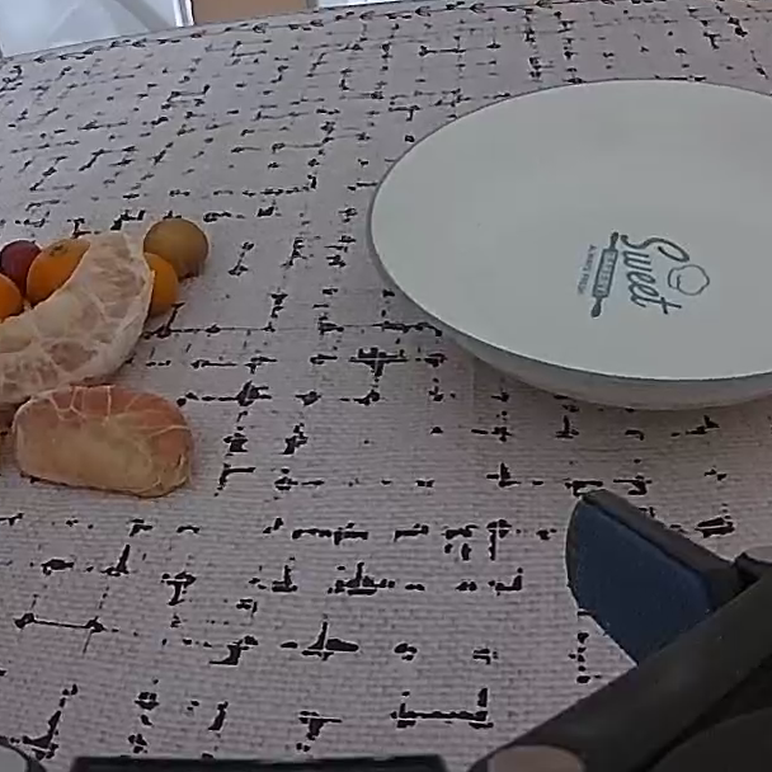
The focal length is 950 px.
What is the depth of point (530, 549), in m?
0.246
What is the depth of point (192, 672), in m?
0.234
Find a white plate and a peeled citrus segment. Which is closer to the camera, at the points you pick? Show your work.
White plate: pixel (630, 241), depth ~ 35.1 cm
Peeled citrus segment: pixel (108, 437), depth ~ 30.0 cm
Compare the depths: 30.0 < 35.1
Closer: peeled citrus segment
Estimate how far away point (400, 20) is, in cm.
62.2
